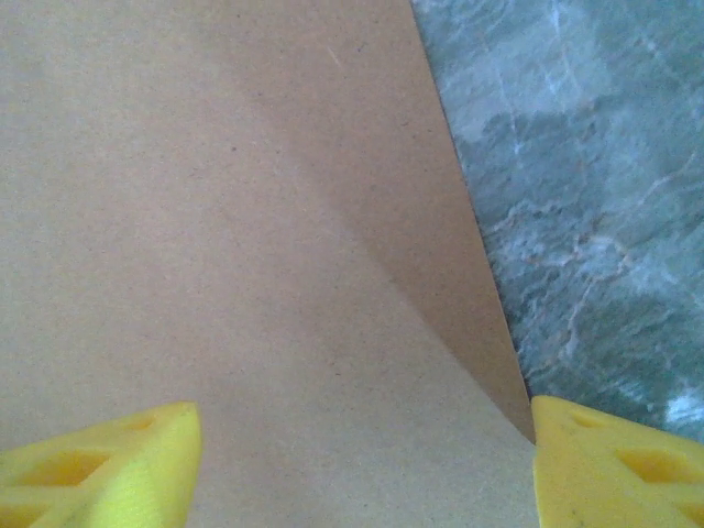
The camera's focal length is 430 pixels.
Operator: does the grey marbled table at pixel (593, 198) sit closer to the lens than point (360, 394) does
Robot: Yes.
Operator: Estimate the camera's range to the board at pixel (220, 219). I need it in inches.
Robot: Roughly 4.4 inches.
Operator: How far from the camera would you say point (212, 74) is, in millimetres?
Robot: Roughly 104 millimetres.
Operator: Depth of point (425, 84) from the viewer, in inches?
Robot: Roughly 3.4 inches.
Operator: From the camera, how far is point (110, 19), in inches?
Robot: Roughly 4.4 inches.
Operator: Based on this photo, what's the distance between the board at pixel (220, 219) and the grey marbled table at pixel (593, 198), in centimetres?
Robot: Roughly 8.6 centimetres.
